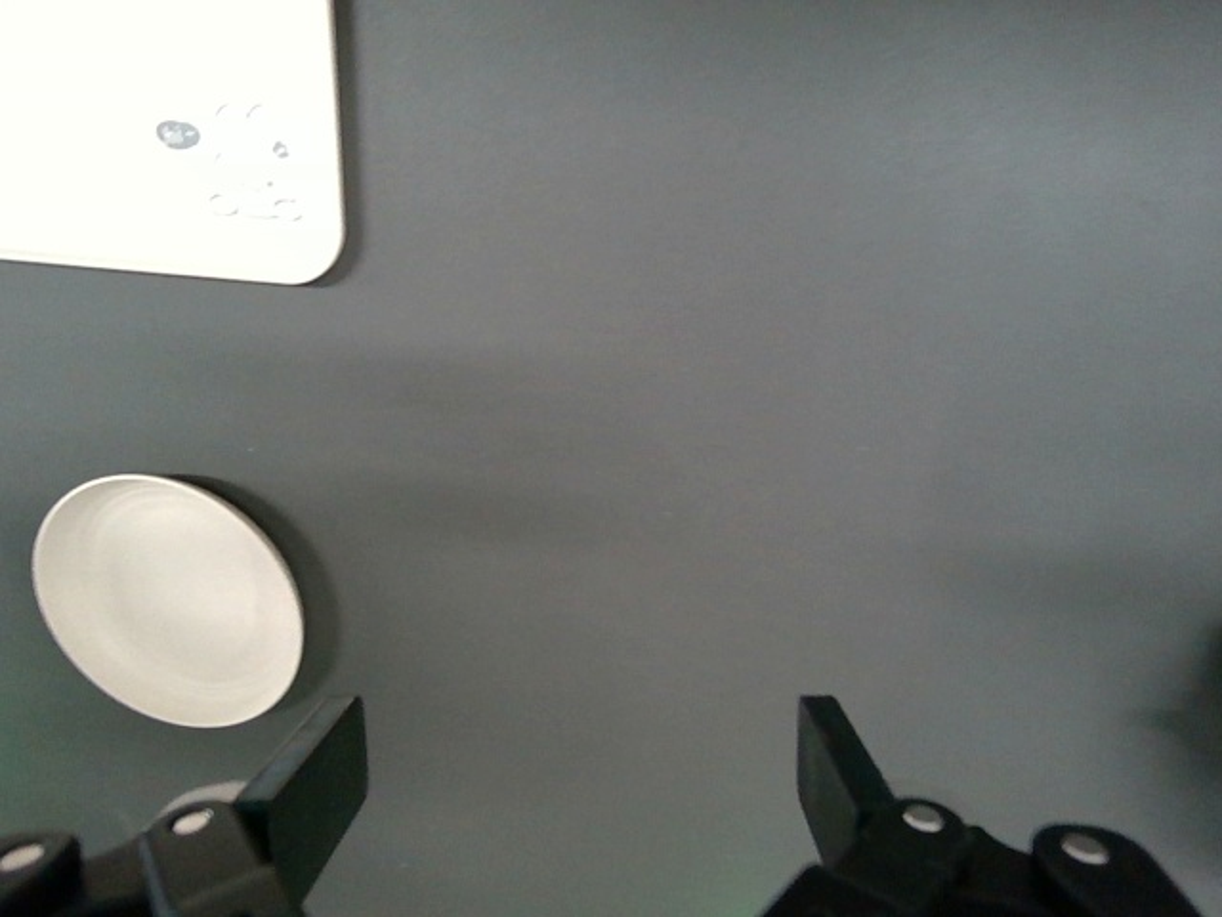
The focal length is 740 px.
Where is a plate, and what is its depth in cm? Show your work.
Location: (167, 593)
Edges: (40, 526), (296, 672)
Size in pixels = sqrt((296 - 40)**2 + (672 - 526)**2) = 295 px
Physical size ~ 19.9 cm
Depth = focal length * physical size / size in pixels = 740 * 19.9 / 295 = 49.9 cm
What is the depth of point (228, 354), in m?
0.47
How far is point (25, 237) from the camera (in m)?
0.46
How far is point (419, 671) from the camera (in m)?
0.53
